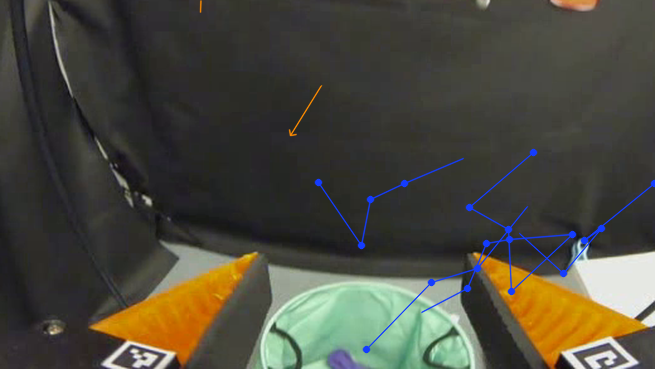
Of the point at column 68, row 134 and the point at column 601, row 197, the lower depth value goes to the point at column 68, row 134.
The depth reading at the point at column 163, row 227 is 50.2 inches.
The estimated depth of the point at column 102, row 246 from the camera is 40.1 inches.
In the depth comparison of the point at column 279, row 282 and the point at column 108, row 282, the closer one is the point at column 108, row 282.
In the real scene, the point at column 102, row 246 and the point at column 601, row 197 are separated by 58.2 inches, point to point.
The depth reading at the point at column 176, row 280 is 48.2 inches.
